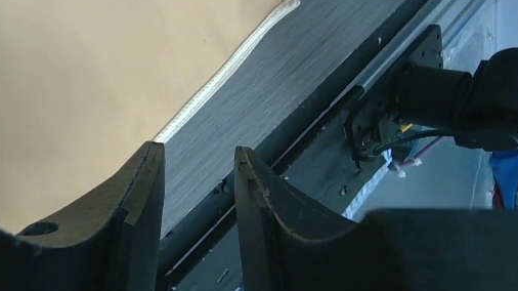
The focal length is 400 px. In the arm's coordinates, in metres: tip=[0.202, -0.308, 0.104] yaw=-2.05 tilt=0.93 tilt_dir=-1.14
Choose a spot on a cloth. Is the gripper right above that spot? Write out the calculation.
Cloth: pixel (73, 0)
Spot straight below the gripper: (92, 111)
Gap right in the picture ≈ -0.008 m
Gap up in the picture ≈ 0.058 m
Picture right, in the arm's axes = (cos(yaw), sin(yaw)) = (cos(-2.05), sin(-2.05)) = (-0.461, -0.887)
Picture up, in the arm's axes = (-sin(yaw), cos(yaw)) = (0.887, -0.461)
Move = gap right · picture right + gap up · picture up = -0.008 · (-0.461, -0.887) + 0.058 · (0.887, -0.461) = (0.055, -0.020) m
New position = tip + move = (0.202, -0.308) + (0.055, -0.020) = (0.257, -0.328) m
Distance to move = √(0.055² + (-0.020)²) = 0.059 m
Lined up (within 0.02 m)? 0.059 ≥ 0.02, so no
